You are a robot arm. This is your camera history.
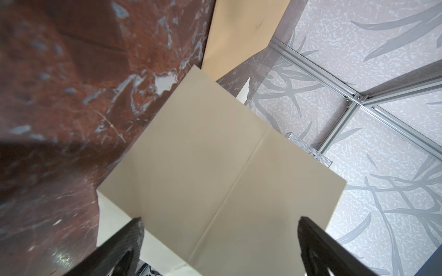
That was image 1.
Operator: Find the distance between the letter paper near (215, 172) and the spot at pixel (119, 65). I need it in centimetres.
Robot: 7.7
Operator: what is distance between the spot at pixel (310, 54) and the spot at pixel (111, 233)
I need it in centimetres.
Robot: 78.8
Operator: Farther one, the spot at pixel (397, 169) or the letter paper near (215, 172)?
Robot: spot at pixel (397, 169)
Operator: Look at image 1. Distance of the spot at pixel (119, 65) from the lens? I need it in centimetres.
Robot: 6.6
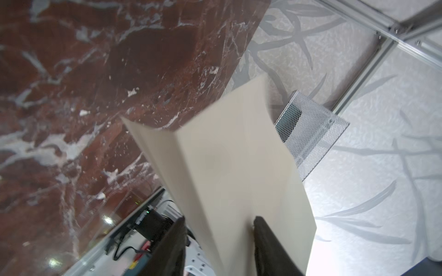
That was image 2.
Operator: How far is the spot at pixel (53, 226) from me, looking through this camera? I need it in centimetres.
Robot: 17.7
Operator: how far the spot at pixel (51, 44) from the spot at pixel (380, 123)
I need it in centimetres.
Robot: 78.9
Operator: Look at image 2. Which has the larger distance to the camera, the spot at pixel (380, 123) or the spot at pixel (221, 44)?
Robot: spot at pixel (380, 123)
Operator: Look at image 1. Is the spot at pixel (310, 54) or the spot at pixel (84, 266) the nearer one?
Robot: spot at pixel (84, 266)
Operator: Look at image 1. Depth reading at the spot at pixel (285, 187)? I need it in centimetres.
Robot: 11.1
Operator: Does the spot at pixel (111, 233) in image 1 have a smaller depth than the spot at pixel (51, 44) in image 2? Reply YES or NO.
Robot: NO.
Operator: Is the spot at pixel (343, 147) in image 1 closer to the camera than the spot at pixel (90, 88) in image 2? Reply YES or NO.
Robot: NO.
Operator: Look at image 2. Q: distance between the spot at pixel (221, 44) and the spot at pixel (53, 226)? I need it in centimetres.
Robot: 36.3
